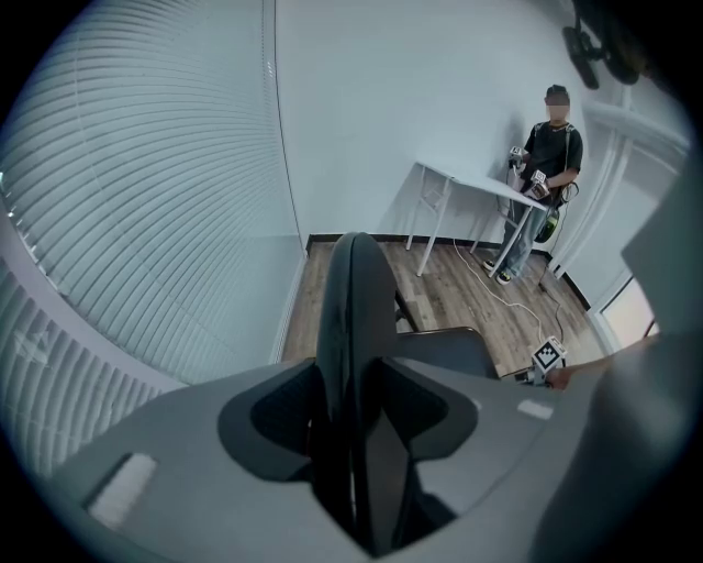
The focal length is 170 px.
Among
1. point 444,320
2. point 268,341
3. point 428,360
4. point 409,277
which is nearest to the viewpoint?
point 428,360

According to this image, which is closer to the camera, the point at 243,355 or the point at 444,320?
the point at 243,355

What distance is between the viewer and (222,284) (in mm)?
415

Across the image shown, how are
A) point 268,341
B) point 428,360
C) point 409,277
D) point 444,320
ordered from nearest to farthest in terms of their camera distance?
point 428,360
point 268,341
point 444,320
point 409,277

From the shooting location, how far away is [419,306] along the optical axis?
1003mm

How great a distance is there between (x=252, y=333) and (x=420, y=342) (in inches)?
23.48

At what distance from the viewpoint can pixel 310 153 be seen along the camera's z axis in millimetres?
972

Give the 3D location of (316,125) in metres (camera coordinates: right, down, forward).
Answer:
(-0.185, -0.984, 0.830)

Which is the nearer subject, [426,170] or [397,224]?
[426,170]

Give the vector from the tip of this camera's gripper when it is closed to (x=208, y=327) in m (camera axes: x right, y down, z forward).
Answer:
(-0.368, 0.074, 0.241)

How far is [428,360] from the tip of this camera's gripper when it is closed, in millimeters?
435

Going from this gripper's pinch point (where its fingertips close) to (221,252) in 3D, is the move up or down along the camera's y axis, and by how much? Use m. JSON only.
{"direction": "up", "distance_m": 0.129}

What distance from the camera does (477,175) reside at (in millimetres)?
951

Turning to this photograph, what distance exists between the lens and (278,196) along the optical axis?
0.770 m

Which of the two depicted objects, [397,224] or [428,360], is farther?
[397,224]

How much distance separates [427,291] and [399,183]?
0.830 metres

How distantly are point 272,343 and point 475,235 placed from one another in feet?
6.263

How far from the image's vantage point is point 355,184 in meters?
1.135

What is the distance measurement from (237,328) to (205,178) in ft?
1.504

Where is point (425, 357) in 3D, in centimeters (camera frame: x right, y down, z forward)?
(23.4, 23.2, 42.9)

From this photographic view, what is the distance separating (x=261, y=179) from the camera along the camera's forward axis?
59.1cm

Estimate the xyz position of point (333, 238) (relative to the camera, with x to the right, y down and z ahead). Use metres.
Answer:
(-0.112, -0.369, 1.467)

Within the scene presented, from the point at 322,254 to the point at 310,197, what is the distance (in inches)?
19.04

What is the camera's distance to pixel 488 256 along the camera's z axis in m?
1.422

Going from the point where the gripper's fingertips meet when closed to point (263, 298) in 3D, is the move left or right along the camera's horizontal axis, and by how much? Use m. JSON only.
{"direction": "left", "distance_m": 0.364}

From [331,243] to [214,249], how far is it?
3.890ft

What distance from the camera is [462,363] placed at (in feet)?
1.341
